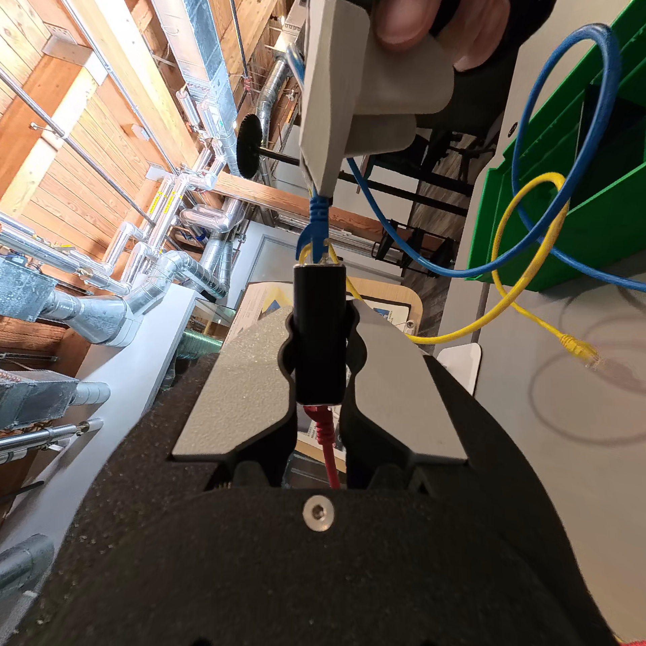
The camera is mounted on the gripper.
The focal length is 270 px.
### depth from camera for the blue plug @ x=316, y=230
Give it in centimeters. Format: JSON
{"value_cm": 11.6}

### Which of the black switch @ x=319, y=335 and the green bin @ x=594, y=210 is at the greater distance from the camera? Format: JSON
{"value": "green bin"}

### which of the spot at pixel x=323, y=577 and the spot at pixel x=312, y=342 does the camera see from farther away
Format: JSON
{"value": "spot at pixel x=312, y=342"}

